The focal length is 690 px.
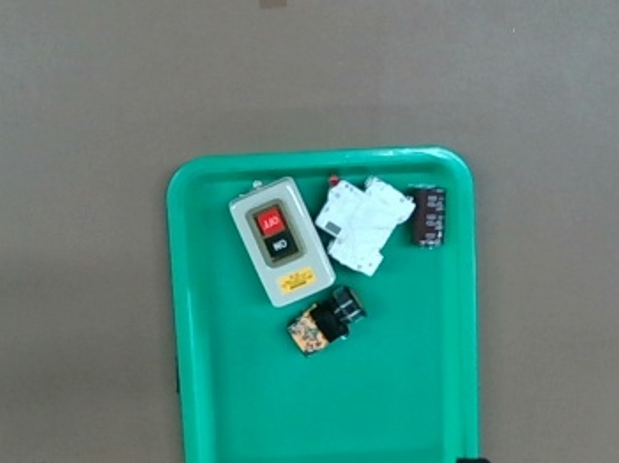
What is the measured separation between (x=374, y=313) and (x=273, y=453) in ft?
0.537

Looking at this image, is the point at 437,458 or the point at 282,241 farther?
the point at 437,458

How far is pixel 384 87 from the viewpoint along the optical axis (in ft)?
1.971

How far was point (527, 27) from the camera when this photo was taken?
597 millimetres

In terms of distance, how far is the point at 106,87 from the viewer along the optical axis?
59.4 cm

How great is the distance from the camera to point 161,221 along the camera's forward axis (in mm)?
613

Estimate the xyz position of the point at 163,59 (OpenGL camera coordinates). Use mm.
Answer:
(-127, 150, -592)

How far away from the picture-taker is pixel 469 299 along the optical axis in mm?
613

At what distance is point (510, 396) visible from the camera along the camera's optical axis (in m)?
0.646

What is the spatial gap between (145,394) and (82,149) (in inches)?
9.15

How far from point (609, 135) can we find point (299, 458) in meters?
0.410

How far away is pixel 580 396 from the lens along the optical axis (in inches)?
25.50

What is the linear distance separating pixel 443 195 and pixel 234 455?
30.9 centimetres

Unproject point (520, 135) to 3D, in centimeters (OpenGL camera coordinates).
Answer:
(18.8, 8.6, -61.0)

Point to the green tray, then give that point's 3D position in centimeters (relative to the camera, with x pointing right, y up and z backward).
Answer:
(312, 440), at (0.2, -19.6, -64.6)

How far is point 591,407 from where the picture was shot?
0.649m

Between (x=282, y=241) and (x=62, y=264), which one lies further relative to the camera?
(x=62, y=264)
